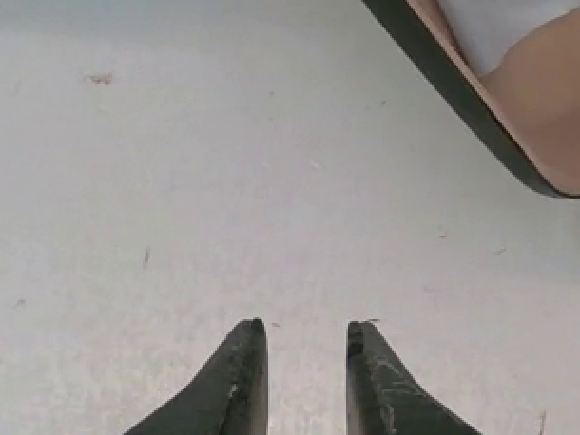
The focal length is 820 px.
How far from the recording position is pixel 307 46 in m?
0.203

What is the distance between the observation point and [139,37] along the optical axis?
192 mm

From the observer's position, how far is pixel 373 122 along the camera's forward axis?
0.700 feet

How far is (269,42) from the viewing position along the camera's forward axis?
0.656 feet

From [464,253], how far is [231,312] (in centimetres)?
6.9

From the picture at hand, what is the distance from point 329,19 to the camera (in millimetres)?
202

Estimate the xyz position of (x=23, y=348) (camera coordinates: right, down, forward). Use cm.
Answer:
(-6.7, 3.4, 20.9)

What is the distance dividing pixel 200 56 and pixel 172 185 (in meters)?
0.033

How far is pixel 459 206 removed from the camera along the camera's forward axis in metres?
0.228

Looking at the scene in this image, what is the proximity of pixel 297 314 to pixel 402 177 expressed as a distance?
0.047 m

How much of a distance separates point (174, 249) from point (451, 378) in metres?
0.096

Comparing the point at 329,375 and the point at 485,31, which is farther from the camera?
the point at 329,375

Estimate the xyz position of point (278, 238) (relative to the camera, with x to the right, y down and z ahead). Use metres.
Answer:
(-0.003, 0.006, 0.217)

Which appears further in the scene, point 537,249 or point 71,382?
point 537,249

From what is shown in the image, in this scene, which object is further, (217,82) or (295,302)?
(295,302)

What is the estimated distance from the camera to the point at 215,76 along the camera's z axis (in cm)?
19.9

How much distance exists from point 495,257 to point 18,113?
135mm

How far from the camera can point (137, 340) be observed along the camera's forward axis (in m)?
0.216

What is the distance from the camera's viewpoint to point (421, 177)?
0.222 meters

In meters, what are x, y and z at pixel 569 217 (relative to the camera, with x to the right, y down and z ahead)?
(0.083, 0.000, 0.239)

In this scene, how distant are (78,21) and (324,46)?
5.9cm
